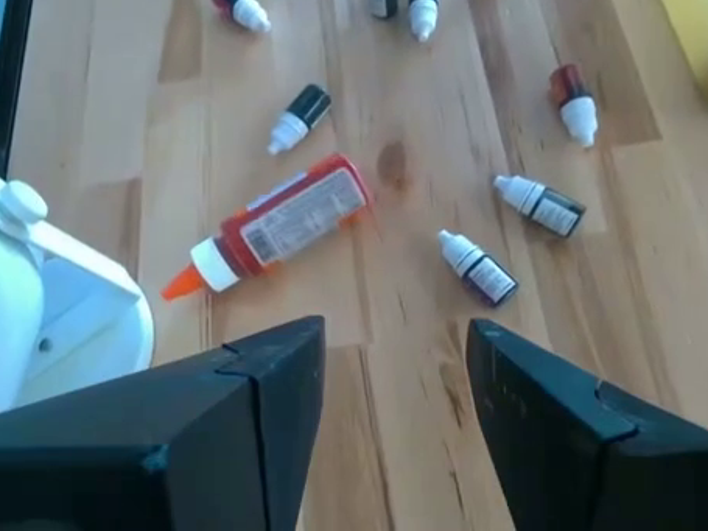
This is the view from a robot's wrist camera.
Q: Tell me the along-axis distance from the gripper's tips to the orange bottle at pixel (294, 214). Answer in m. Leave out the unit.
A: 0.159
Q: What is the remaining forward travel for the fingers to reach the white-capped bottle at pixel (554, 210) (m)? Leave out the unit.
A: 0.153
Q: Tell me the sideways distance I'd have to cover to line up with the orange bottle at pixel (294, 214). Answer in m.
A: 0.043 left
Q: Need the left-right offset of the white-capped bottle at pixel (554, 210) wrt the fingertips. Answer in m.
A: 0.091 right
